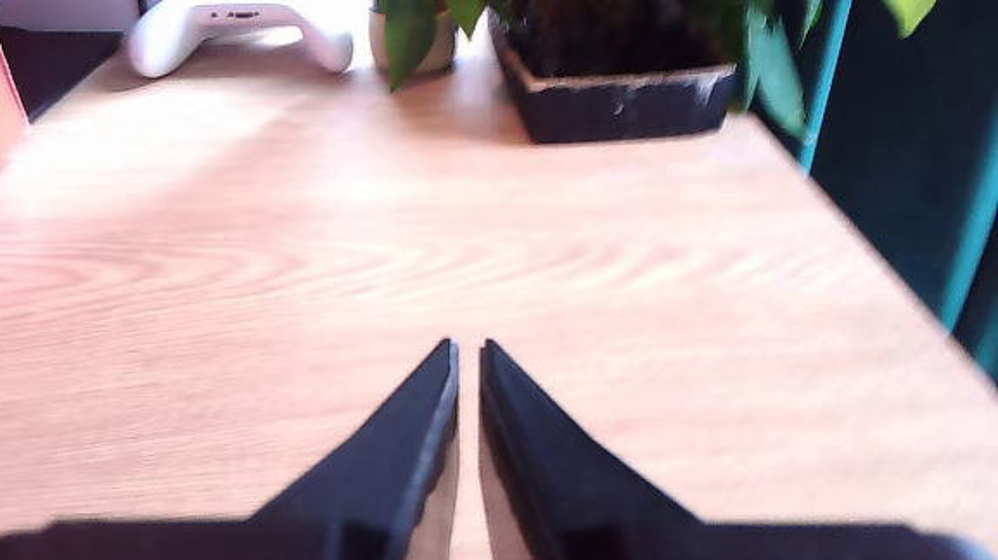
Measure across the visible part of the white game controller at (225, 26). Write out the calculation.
True size ≈ 14.7 cm
Edge pixels: (131, 29), (346, 23)
Size in pixels = sqrt((346 - 131)^2 + (29 - 23)^2) = 215 px
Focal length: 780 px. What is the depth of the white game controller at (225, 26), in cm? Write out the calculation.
Depth = focal length * true size / size in pixels = 780 * 14.7 / 215 = 53.3 cm
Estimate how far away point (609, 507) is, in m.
0.08
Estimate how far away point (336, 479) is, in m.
0.09
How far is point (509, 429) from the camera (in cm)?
9.8
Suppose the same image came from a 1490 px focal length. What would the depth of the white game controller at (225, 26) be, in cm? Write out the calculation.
Depth = focal length * true size / size in pixels = 1490 * 14.7 / 215 = 101.9 cm
